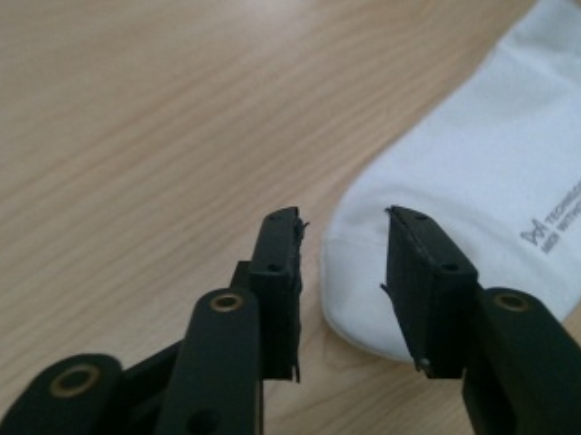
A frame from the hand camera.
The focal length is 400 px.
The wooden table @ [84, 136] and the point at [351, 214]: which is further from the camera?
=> The wooden table @ [84, 136].
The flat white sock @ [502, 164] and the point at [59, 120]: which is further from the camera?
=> The point at [59, 120].
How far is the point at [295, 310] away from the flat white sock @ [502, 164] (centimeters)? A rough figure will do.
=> 12 cm.
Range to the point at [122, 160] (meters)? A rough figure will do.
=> 0.17 m.
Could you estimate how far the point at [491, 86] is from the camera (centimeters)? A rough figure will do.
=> 18 cm.
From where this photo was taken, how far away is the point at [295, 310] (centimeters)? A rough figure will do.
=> 8 cm.
